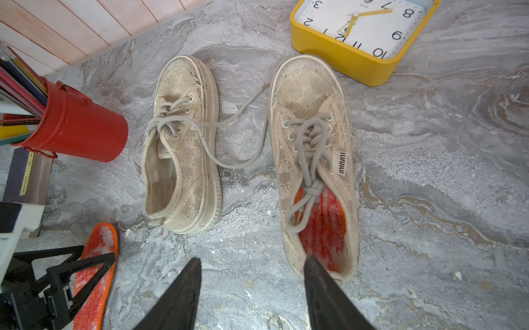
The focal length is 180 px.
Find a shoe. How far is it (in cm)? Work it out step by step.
Position in the image: (311, 134)
Opposite edges: (277, 173), (352, 164)
Size in pixels = sqrt((352 - 277)^2 + (173 - 164)^2) = 76 px
Physical size ≈ 7.7 cm
Depth = focal length * physical size / size in pixels = 180 * 7.7 / 76 = 18.2 cm
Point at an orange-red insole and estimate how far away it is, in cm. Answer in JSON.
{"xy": [322, 236], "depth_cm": 17.3}
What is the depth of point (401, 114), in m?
0.227
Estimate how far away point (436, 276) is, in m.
0.190
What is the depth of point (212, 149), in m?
0.278
